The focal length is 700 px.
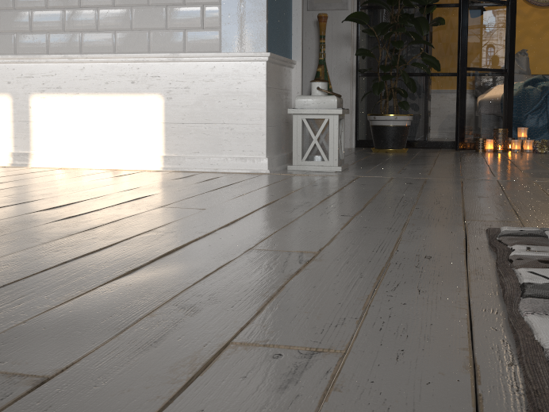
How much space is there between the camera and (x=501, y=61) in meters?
5.67

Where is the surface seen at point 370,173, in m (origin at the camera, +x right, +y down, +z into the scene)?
(0.48, -0.16, 3.49)

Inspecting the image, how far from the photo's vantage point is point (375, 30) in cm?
530

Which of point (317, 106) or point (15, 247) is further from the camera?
point (317, 106)

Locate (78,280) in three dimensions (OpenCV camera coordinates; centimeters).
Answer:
(-35, 13, 129)

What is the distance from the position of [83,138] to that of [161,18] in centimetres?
76

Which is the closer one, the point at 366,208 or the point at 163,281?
the point at 163,281

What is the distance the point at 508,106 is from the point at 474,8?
888mm

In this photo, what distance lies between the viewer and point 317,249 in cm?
157

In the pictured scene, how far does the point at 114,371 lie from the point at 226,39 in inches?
111

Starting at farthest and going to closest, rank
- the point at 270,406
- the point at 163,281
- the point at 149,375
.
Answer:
1. the point at 163,281
2. the point at 149,375
3. the point at 270,406

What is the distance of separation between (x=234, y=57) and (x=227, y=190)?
1.01 meters

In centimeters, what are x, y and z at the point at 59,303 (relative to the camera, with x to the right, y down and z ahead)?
(-34, 15, 114)

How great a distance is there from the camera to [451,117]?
19.5 ft

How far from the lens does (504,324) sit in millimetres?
1016

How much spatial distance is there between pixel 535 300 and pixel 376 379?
374 millimetres

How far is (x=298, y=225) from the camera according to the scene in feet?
6.26

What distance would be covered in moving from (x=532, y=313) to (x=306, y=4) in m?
5.34

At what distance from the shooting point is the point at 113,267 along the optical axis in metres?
1.40

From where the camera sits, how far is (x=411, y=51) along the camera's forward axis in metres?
5.95

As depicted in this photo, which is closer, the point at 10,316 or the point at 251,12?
the point at 10,316

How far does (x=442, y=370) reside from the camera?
83 centimetres

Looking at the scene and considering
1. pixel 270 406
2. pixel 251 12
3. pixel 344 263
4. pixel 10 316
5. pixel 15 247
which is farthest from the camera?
pixel 251 12
